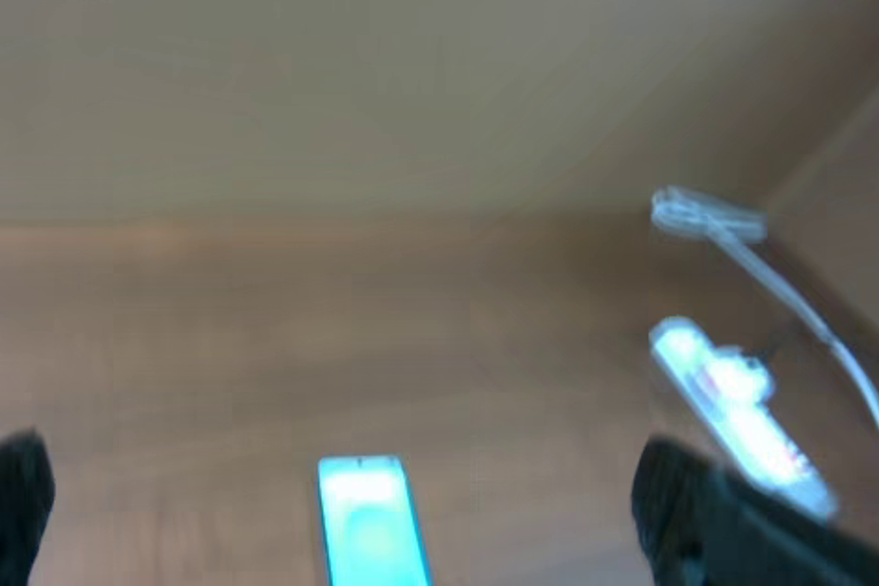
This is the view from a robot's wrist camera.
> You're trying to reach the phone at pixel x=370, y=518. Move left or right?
Compared with the jaws, the phone at pixel x=370, y=518 is off to the right.
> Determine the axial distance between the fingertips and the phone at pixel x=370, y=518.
To be level with the phone at pixel x=370, y=518, the gripper must still advance 9.1 inches.
